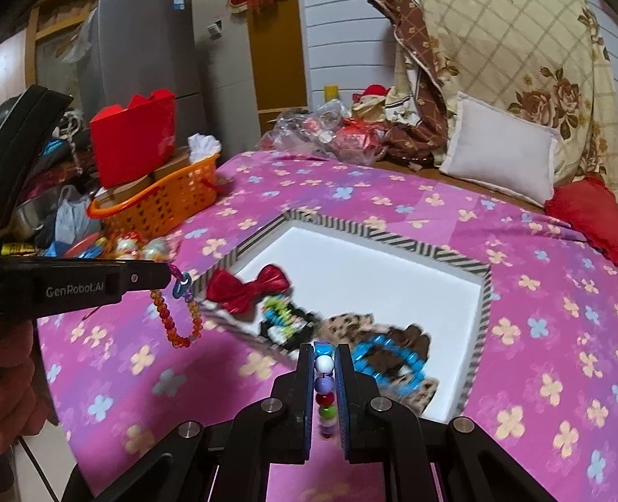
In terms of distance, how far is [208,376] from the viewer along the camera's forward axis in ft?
0.798

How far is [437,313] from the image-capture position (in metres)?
0.281

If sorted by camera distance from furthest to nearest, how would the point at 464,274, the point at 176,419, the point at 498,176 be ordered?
the point at 498,176
the point at 464,274
the point at 176,419

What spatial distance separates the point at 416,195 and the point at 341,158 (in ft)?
1.232

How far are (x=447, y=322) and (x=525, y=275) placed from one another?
0.637ft

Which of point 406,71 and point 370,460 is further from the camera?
point 406,71

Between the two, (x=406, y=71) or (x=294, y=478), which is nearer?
(x=294, y=478)

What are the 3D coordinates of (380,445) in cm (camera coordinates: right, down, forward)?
(2.0, 5.3, 5.7)

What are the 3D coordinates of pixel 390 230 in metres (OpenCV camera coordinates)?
(0.130, -0.035, 0.414)

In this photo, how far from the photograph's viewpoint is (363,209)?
0.512 m

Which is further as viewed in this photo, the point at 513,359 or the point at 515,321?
the point at 515,321

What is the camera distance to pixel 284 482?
15.3cm

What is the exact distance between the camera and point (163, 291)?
1.191ft

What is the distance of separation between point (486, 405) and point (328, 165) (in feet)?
2.349

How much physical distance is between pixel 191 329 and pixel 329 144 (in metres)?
0.783

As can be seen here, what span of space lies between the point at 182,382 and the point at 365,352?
194 mm

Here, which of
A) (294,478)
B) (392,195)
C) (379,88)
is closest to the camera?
(294,478)

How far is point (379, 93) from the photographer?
0.928m

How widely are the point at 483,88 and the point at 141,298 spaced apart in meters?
1.177

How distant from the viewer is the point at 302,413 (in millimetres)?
71

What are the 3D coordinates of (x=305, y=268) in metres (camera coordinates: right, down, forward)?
(-0.005, 0.024, 0.370)

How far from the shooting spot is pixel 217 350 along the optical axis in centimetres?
27.0

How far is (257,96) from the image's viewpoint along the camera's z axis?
129.7 centimetres
